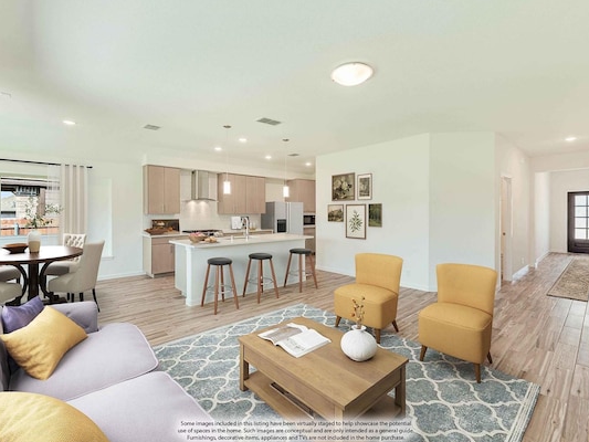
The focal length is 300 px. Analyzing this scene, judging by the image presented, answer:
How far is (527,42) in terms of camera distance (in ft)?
7.42

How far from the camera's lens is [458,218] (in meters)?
4.91

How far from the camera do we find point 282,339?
2.17 metres

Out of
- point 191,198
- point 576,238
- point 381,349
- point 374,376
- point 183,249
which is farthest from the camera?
point 576,238

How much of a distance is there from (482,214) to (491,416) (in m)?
3.62

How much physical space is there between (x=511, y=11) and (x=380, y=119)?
2283mm

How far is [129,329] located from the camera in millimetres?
2314

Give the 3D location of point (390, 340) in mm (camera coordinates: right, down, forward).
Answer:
(1015, 1265, 3136)

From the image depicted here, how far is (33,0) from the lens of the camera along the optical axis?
1.86 m

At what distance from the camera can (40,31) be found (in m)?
2.16

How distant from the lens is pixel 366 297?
3.15m

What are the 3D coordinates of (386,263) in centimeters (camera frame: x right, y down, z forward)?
(105, 48, 337)

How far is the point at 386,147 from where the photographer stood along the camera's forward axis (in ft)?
18.1

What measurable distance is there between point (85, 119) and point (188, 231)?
10.6 ft

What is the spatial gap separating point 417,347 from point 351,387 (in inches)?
65.4

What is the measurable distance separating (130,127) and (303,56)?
3324 mm

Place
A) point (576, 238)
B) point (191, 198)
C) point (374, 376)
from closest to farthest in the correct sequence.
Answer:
point (374, 376) → point (191, 198) → point (576, 238)

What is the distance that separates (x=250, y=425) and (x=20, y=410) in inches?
50.7

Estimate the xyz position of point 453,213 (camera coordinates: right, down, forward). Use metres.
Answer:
(2.65, -0.12, 4.91)

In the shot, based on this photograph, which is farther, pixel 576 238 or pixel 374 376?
pixel 576 238

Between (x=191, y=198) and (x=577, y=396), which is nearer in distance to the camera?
(x=577, y=396)

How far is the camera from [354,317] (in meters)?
3.10

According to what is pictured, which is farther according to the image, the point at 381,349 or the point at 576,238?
the point at 576,238
